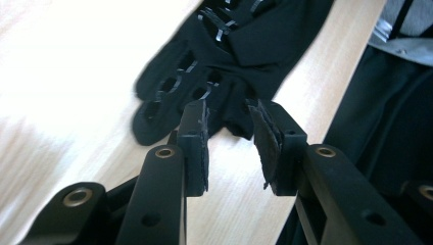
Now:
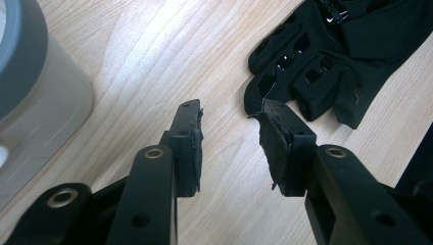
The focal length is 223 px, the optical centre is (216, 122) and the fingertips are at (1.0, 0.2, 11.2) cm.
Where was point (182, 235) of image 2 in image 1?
out of view
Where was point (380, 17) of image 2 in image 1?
[268, 21]
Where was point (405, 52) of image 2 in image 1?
[297, 52]
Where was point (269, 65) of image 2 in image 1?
[152, 91]
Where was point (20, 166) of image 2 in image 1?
out of view
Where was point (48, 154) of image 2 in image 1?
out of view
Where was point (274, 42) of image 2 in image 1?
[158, 64]
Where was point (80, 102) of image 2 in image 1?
out of view
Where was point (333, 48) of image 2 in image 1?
[220, 61]
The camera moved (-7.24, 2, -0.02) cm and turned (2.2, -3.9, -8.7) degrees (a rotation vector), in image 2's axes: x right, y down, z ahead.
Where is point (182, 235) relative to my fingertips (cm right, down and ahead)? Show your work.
In image 1: out of view, so can't triangulate
Estimated depth ≈ 15.3 cm
Right of the camera = (x − centre x) × depth / focal length = (182 − 216) × 15.3 / 223 = -2.3 cm
Down from the camera = (y − centre y) × depth / focal length = (235 − 122) × 15.3 / 223 = 7.8 cm
Offset = (right, down, depth) − fingertips = (-2.3, 7.8, 15.3) − (1.0, 0.2, 11.2) = (-3.3, 7.6, 4.1) cm
Would closing now pinch that exact spot? no
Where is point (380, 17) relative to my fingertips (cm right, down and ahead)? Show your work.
In image 1: (268, 21)
Lens distortion: small
With the camera's turn undone = (268, 21) rotated by (-2.2, 3.9, 8.7) degrees = (298, 39)
Shift in x = 298 − 380 = -82 px
Pixels from centre = 298 − 216 = 82 px
Depth = (focal length × move right − pixels from centre × move ahead) / shift = (223 × (-7.24) − 82 × (-0.02)) / (-82) = (-1614.52 − (-1.64)) / (-82) = -1612.88 / (-82) = 19.7 cm
Right of the camera ≈ 14.7 cm
Down from the camera ≈ -9.4 cm
Offset = (right, down, depth) − fingertips = (14.7, -9.4, 19.7) − (1.0, 0.2, 11.2) = (13.7, -9.6, 8.5) cm
Would closing now pinch that exact spot? no
